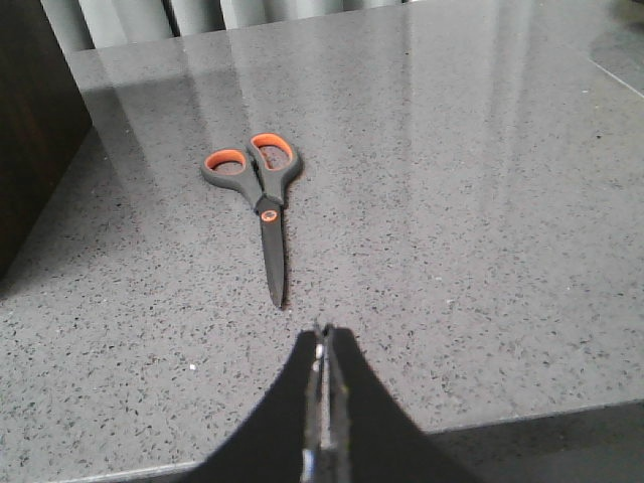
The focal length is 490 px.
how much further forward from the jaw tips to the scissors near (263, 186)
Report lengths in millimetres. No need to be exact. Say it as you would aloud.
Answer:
Two hundred sixty-seven millimetres
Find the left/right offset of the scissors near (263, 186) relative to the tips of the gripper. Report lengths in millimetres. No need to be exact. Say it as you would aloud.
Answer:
Left: forty-five millimetres
